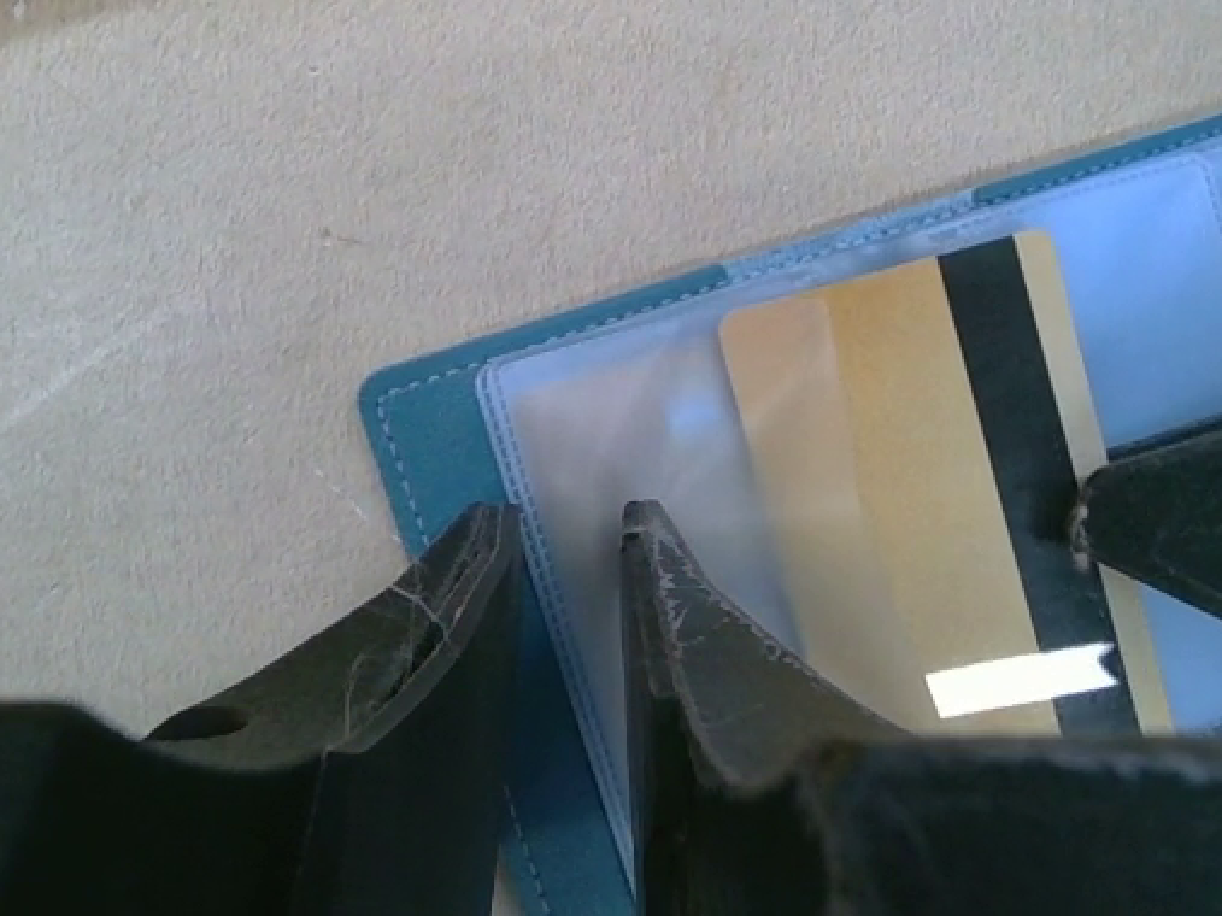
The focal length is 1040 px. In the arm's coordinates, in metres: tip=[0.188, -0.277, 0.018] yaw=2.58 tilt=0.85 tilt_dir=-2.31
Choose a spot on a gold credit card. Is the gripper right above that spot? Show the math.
Gold credit card: at (890, 464)
Where the gripper would land: (564, 522)
Offset right in the picture ≈ 0.050 m
Offset up in the picture ≈ 0.008 m
Picture right, in the arm's axes = (cos(yaw), sin(yaw)) = (cos(2.58), sin(2.58)) = (-0.846, 0.533)
Picture up, in the arm's axes = (-sin(yaw), cos(yaw)) = (-0.533, -0.846)
Move = offset right · picture right + offset up · picture up = 0.050 · (-0.846, 0.533) + 0.008 · (-0.533, -0.846) = (-0.047, 0.020) m
Goal = tip + move = (0.188, -0.277) + (-0.047, 0.020) = (0.141, -0.257) m
Length of the move = √((-0.047)² + 0.020²) = 0.051 m
Lined up (within 0.02 m)? 0.051 ≥ 0.02, so no
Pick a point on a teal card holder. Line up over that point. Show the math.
Teal card holder: at (432, 427)
Where the gripper would land: (564, 522)
Offset right in the picture ≈ -0.019 m
Offset up in the picture ≈ 0.014 m
Picture right, in the arm's axes = (cos(yaw), sin(yaw)) = (cos(2.58), sin(2.58)) = (-0.846, 0.533)
Picture up, in the arm's axes = (-sin(yaw), cos(yaw)) = (-0.533, -0.846)
Move = offset right · picture right + offset up · picture up = -0.019 · (-0.846, 0.533) + 0.014 · (-0.533, -0.846) = (0.009, -0.022) m
Goal = tip + move = (0.188, -0.277) + (0.009, -0.022) = (0.197, -0.299) m
Length of the move = √(0.009² + (-0.022)²) = 0.024 m
Lined up already (within 0.02 m)? 0.024 ≥ 0.02, so no
